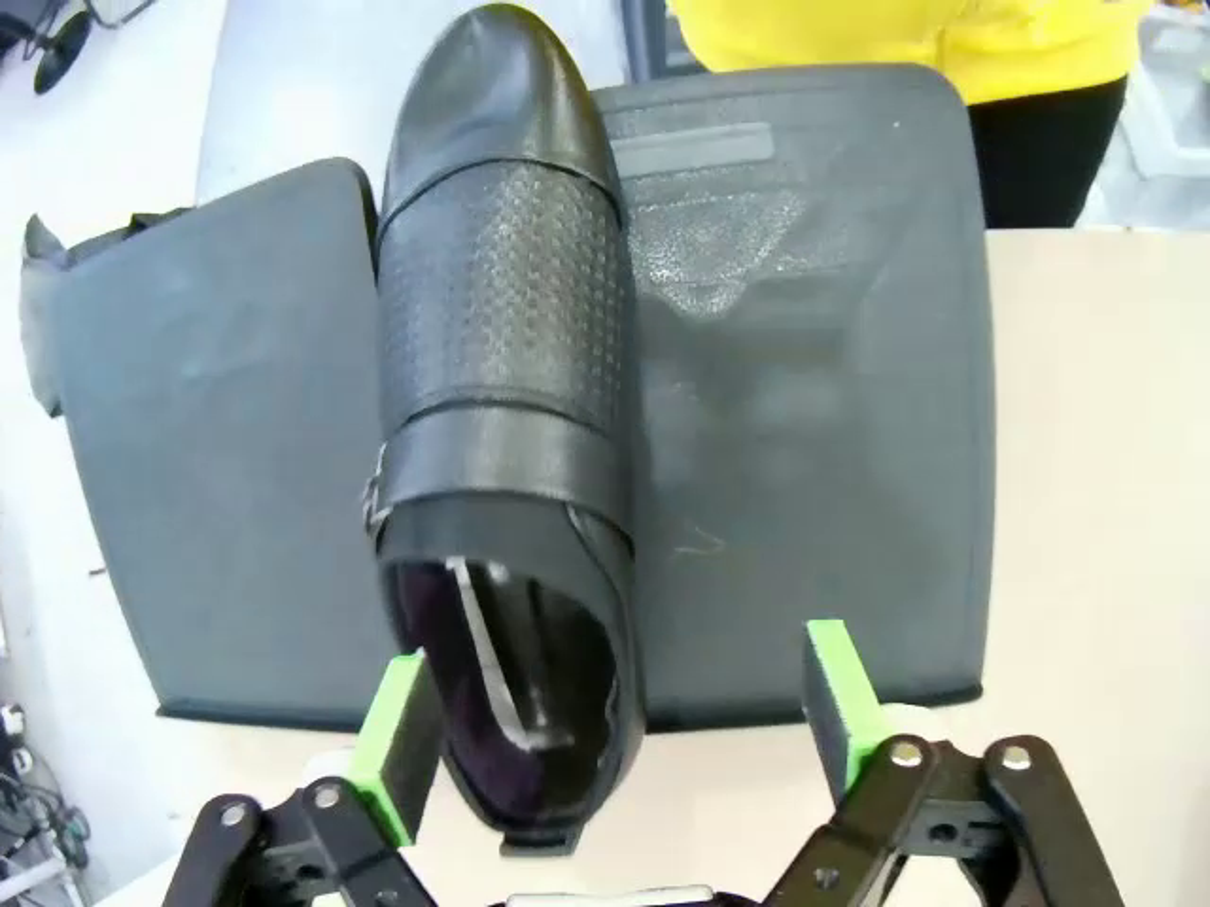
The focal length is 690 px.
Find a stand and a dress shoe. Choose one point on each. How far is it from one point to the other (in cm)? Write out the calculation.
Stand: pixel (815, 378), depth ≈ 23.2 cm
Dress shoe: pixel (501, 358), depth ≈ 17.5 cm
Gap across the image ≈ 10.0 cm
Depth gap = 23.2 - 17.5 = 5.7 cm
Distance = sqrt(gap across the image^2 + depth gap^2) = sqrt(10.0^2 + 5.7^2) = 11.5 cm
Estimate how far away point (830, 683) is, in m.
0.118
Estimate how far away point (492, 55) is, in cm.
19.1
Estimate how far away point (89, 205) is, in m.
1.543
